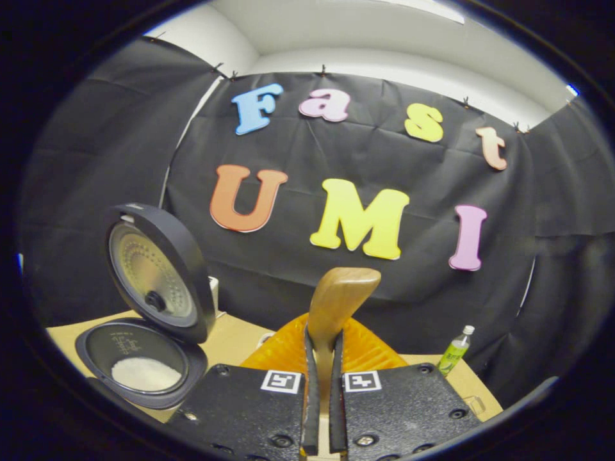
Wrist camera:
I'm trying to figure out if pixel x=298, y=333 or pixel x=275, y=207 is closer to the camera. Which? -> pixel x=298, y=333
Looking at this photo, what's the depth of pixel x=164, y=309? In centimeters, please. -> 25.6
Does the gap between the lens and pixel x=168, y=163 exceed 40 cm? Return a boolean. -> true
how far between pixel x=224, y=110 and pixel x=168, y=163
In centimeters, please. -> 40.2
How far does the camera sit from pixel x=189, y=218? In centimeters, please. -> 75.8
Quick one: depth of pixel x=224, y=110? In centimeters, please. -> 79.6
